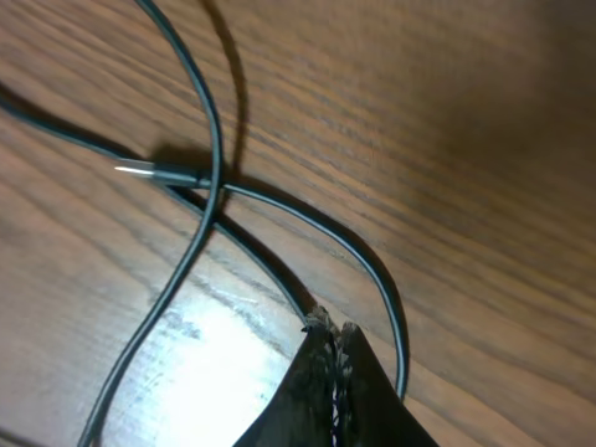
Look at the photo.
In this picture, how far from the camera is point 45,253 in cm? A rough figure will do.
18

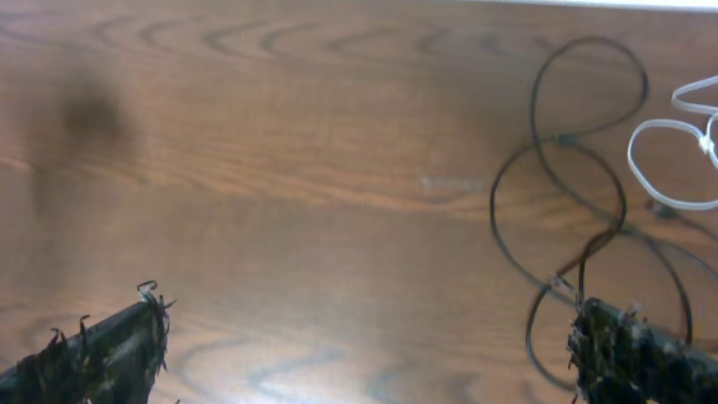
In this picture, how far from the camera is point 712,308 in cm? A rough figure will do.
47

